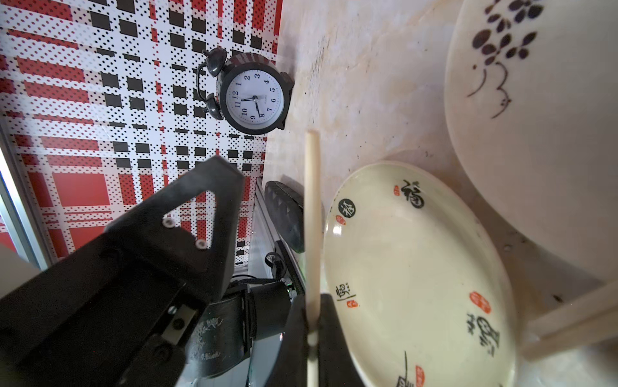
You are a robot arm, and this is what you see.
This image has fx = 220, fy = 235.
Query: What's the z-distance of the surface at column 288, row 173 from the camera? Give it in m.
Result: Approx. 0.353 m
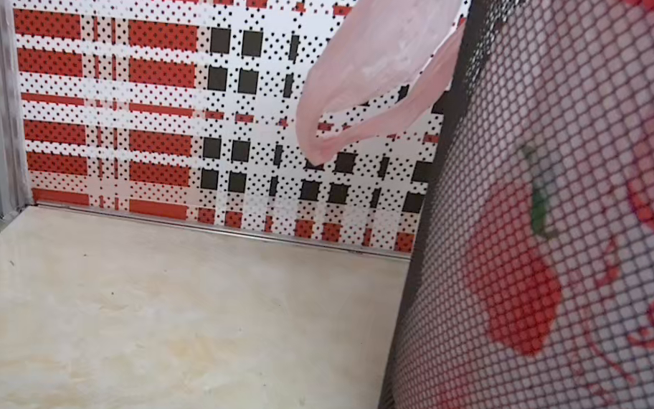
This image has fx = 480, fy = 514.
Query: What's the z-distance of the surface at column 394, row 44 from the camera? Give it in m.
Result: Approx. 0.183 m
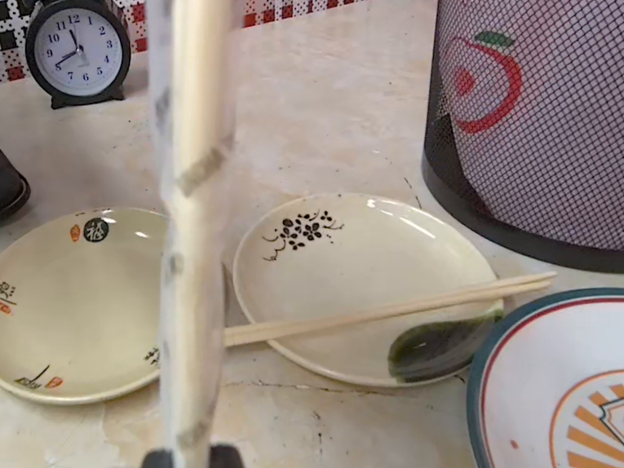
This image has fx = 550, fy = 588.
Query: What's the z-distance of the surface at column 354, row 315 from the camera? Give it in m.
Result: Approx. 0.327 m
